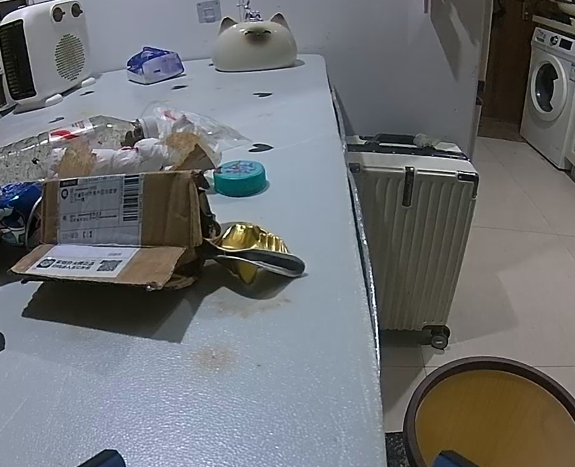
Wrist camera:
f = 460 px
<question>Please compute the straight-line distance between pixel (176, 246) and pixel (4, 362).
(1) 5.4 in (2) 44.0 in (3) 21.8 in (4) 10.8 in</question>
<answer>1</answer>
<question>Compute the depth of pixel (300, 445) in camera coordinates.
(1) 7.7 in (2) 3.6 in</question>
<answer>1</answer>
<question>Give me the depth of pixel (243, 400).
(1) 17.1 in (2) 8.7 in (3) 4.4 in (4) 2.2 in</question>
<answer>2</answer>
